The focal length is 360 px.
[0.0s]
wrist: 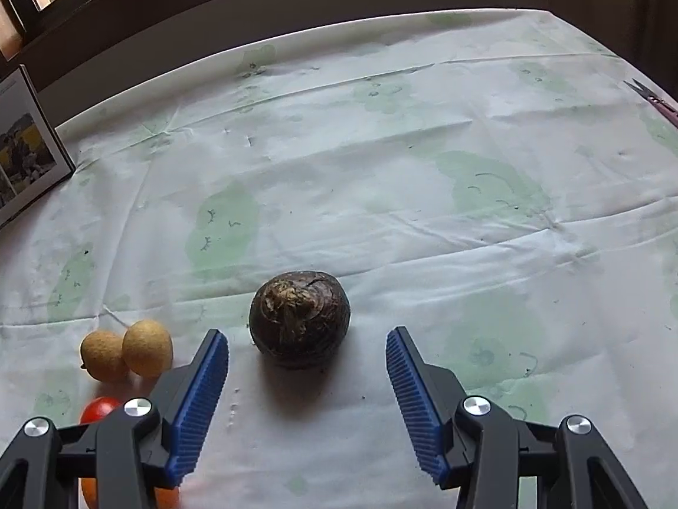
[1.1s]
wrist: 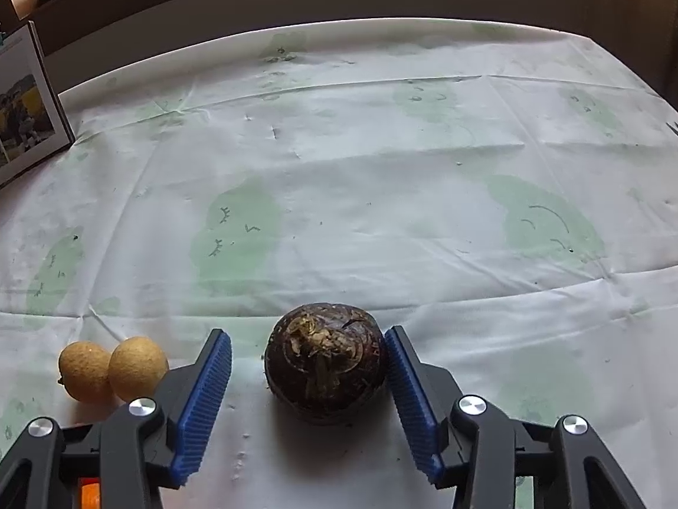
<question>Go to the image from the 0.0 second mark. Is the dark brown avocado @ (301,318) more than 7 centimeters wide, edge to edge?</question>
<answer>No.</answer>
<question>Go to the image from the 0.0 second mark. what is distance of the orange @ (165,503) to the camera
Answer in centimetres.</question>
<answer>10.0 centimeters or so.</answer>
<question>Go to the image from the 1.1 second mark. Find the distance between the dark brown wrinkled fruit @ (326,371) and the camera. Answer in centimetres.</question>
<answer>10.0 centimeters or so.</answer>
